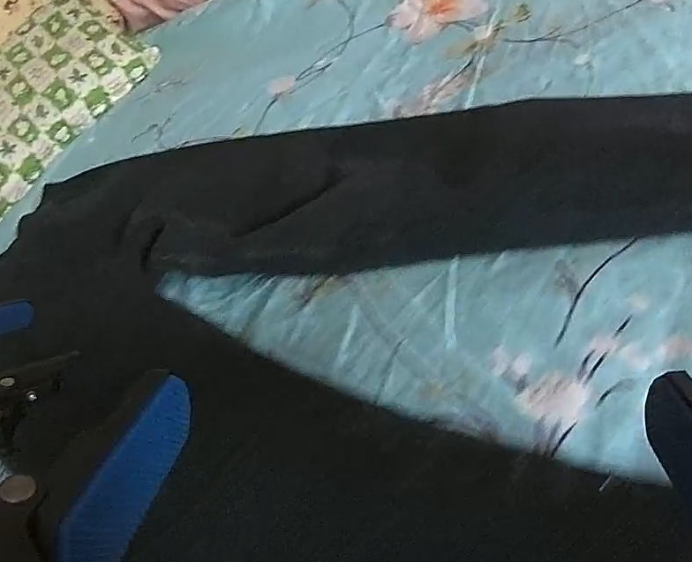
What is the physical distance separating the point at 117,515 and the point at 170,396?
3.2 centimetres

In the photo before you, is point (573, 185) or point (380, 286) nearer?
point (573, 185)

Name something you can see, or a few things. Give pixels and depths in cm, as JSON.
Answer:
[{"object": "light blue floral sheet", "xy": [688, 33], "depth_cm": 27.3}]

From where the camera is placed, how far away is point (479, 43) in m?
0.381

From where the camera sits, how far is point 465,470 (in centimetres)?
16.6

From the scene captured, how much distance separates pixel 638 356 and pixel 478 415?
5.9 centimetres

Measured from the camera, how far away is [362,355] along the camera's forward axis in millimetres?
230

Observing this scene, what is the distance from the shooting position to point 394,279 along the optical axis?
0.253 m

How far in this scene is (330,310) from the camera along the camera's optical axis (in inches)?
10.23

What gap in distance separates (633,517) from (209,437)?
0.161 meters

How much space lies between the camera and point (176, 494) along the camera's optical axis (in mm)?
204

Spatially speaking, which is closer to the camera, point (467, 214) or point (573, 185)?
point (573, 185)

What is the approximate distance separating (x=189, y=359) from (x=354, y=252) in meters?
0.098

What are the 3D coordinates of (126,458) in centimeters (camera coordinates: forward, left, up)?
(8.7, 3.9, -3.2)

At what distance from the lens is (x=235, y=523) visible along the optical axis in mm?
184

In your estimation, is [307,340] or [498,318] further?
[307,340]

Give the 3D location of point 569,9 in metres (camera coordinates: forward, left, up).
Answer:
(0.354, -0.170, 0.208)

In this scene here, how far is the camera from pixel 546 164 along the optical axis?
0.240 m
